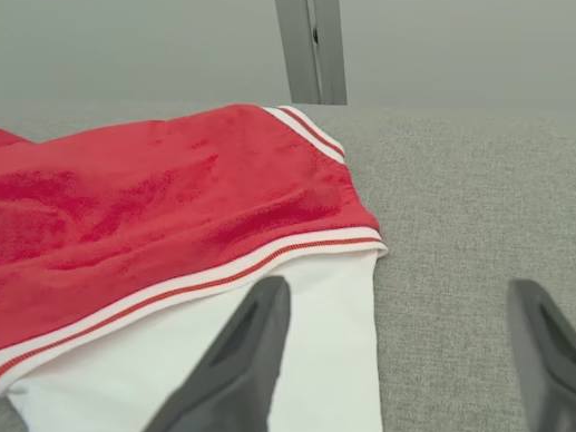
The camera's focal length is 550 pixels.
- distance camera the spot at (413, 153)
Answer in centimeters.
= 33.5
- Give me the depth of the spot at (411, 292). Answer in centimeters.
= 23.0
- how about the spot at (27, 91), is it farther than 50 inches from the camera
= No.
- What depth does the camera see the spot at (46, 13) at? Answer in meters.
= 0.774
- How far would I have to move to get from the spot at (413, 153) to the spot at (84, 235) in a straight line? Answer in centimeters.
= 18.9
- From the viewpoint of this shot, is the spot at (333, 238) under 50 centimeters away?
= Yes.
